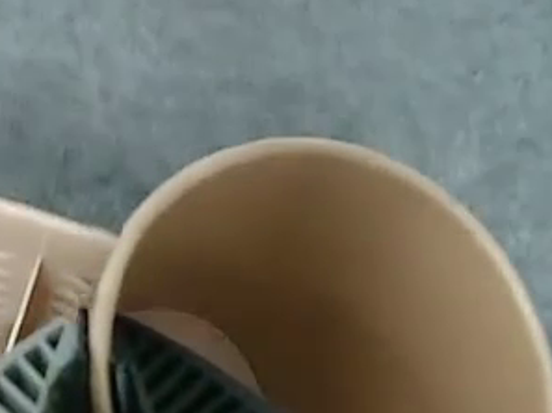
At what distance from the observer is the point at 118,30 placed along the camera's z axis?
0.40 m

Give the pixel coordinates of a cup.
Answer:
[368,346]

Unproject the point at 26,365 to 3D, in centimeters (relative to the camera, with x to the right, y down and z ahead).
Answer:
(-3.4, 2.2, 11.3)

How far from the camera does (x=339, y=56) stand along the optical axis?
431 millimetres

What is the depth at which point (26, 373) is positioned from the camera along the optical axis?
111 millimetres

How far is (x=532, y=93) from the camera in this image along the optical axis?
453 mm

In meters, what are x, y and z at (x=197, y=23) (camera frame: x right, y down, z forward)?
(-0.038, -0.090, 0.414)

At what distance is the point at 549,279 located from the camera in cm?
42.2

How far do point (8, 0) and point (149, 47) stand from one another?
0.229 ft

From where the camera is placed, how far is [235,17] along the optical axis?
42.1 centimetres

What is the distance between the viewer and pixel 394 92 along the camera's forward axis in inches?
17.08

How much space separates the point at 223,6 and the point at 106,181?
10.8cm

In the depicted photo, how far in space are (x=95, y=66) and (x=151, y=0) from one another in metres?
0.04

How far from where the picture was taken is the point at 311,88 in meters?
0.42

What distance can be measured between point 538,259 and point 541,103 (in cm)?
8.3
